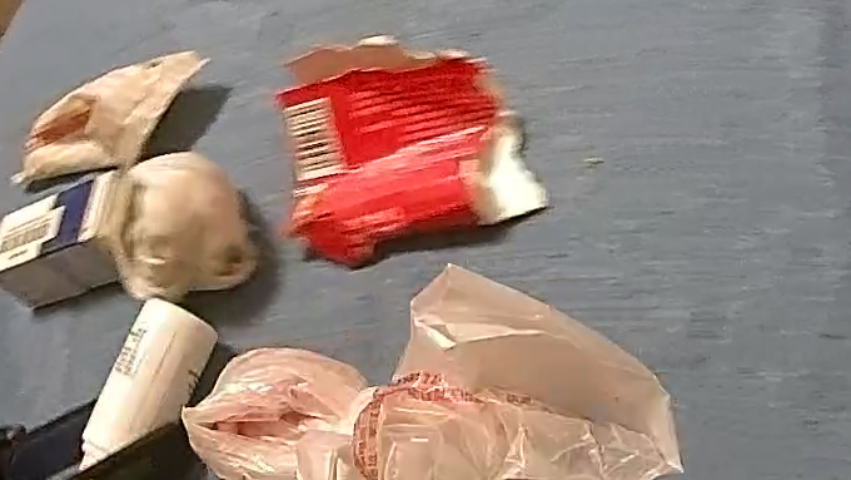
If you extend the line from the white bottle near [159, 366] through the torn red wrapper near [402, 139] beyond the torn red wrapper, does it keep heading right or left horizontally?

right

From the camera's view, a person staring at the white bottle near [159, 366] hears 'look at the torn red wrapper'. Which way do they turn, right or left?

right

If this photo were rotated 180 degrees, which would then sit nearer the bottom edge, the torn red wrapper or the white bottle near [159, 366]?

the torn red wrapper

